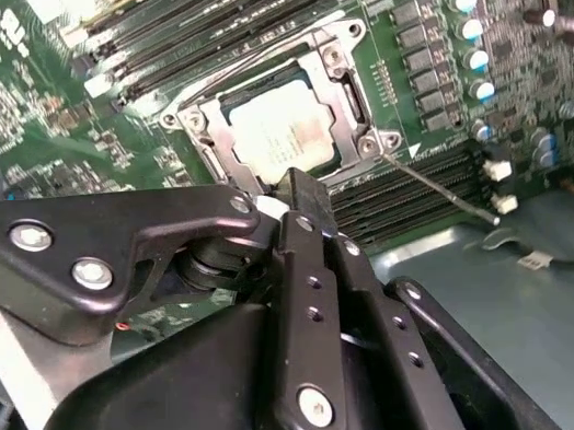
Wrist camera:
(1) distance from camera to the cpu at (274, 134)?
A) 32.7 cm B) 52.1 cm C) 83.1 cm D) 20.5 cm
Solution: D
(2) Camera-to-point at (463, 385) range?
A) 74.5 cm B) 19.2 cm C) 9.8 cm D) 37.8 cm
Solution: C
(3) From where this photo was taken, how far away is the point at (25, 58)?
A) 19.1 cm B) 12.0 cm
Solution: A
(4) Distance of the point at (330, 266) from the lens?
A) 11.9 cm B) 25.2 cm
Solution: A
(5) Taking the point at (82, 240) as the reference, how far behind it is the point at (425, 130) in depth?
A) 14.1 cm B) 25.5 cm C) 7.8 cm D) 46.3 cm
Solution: A
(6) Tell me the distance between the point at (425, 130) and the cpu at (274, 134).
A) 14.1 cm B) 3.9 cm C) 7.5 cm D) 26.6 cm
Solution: C
